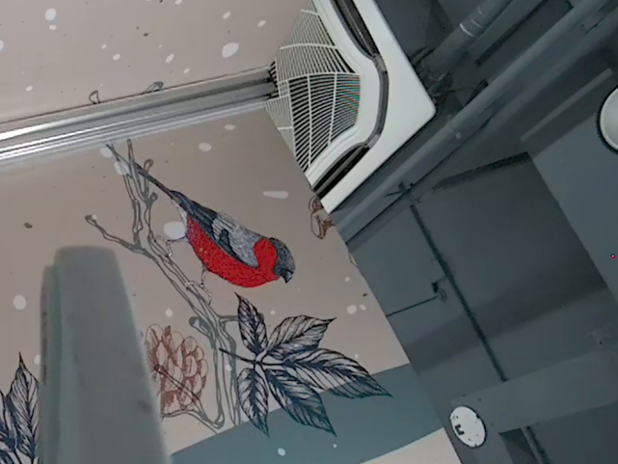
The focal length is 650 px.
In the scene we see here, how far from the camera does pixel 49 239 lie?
29.72 inches

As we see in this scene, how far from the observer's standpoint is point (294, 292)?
0.88m

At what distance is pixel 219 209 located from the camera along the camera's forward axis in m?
0.90

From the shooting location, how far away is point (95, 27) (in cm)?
73.9

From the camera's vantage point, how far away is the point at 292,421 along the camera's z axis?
2.610 feet

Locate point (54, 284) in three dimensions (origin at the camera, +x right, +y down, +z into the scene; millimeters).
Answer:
(-39, 7, 96)

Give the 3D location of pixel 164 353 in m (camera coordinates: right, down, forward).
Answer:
(-0.170, 0.134, 0.755)

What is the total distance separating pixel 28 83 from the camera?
0.74 metres

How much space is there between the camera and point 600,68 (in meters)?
2.32

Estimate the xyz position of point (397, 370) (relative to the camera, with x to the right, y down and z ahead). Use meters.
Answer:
(0.104, 0.171, 0.898)

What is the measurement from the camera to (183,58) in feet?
2.91

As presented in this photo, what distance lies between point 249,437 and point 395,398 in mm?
209

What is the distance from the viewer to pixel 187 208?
87.2 centimetres
